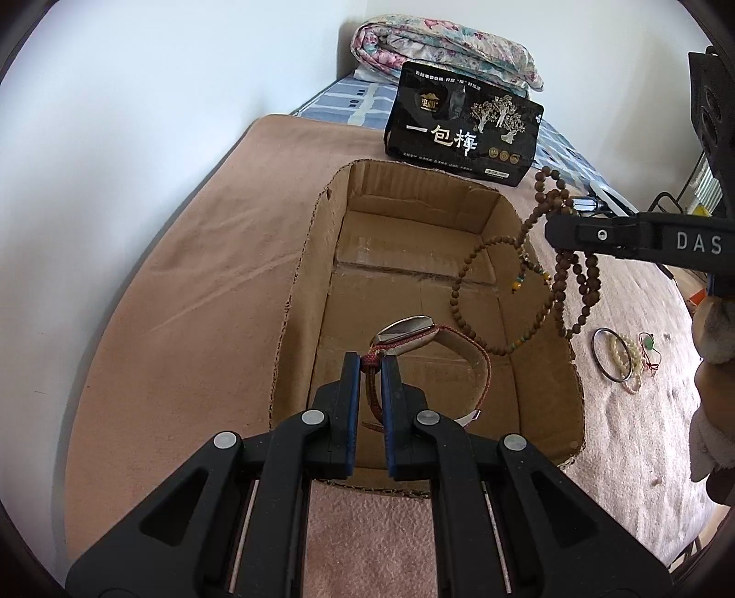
- How far into the scene is the open brown cardboard box at (303, 295), counting from the camera in centimetres? Format: JSON
- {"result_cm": 16.4}
- How far off is pixel (215, 336) from the silver-faced wristwatch at (407, 334) in centimetres? Format: JSON
- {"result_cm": 14.6}
- Let me know the depth of the silver-faced wristwatch at (407, 334). Report lengths in centimetres. Format: JSON
- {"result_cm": 12.5}
- What's the distance to pixel (548, 395) from the camera position in centimetres? Format: JSON
- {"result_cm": 15.1}
- what is distance of pixel (591, 168) to the camera
Report lengths in centimetres. Format: JSON
- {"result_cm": 71.4}
- How much distance separates the camera from pixel (371, 115) in centimetres? Format: JSON
- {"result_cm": 54.7}
